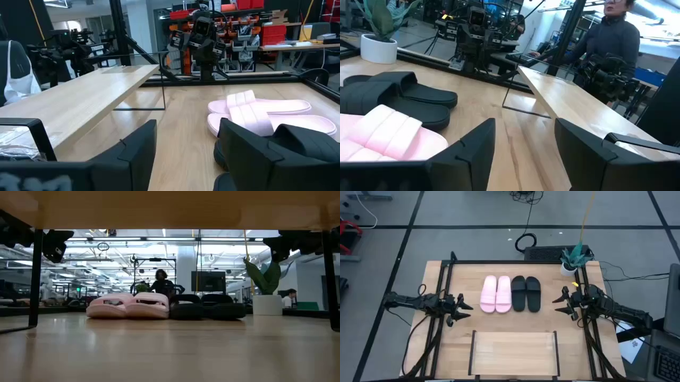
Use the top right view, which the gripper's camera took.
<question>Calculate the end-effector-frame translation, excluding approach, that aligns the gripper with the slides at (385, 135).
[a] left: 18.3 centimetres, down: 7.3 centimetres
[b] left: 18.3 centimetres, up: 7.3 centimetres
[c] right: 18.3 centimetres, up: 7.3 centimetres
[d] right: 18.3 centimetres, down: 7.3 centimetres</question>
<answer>a</answer>
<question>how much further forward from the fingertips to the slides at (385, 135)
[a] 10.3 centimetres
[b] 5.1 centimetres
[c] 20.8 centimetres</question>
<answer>a</answer>
